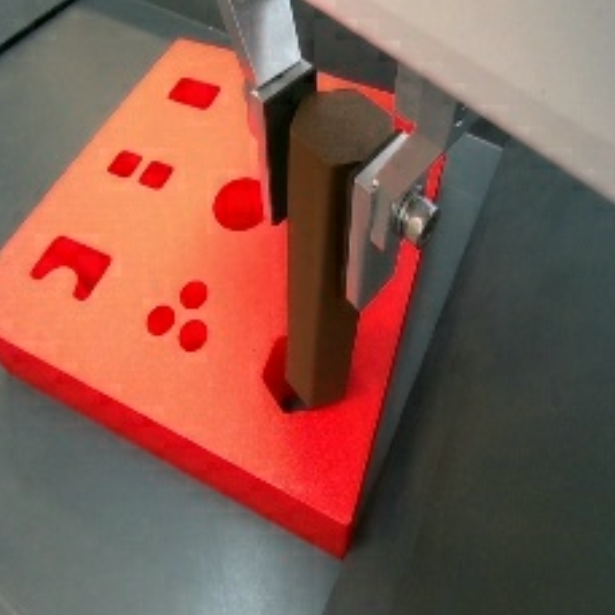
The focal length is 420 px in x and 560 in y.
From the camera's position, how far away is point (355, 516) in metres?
0.197

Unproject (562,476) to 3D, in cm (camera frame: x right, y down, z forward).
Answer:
(9.3, 4.6, 15.0)

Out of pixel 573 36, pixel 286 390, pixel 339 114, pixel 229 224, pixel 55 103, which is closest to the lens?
pixel 573 36

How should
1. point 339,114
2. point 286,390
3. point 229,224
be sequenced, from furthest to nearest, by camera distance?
point 229,224
point 286,390
point 339,114

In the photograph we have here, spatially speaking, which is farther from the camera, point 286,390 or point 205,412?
point 286,390

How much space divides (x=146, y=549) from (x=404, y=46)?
0.708 ft

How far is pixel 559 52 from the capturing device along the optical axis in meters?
0.061

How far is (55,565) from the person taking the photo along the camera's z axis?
8.38 inches

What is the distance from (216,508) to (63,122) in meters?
0.318

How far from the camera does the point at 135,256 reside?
24.1cm

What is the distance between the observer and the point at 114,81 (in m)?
0.413

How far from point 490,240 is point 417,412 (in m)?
0.110

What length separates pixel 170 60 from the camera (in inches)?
13.20

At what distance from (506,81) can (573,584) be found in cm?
12.1

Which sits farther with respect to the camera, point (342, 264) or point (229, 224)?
point (229, 224)

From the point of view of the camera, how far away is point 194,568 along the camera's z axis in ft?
0.692

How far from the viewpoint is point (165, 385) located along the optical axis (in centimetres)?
20.3

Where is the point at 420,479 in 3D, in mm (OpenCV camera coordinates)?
(54, 62, 199)

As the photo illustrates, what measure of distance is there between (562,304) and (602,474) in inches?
2.97

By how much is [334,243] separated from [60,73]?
417 millimetres

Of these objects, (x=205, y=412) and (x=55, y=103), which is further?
(x=55, y=103)

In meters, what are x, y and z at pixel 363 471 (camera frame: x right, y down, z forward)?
(0.025, 0.054, 0.183)

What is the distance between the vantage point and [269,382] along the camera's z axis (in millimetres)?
217
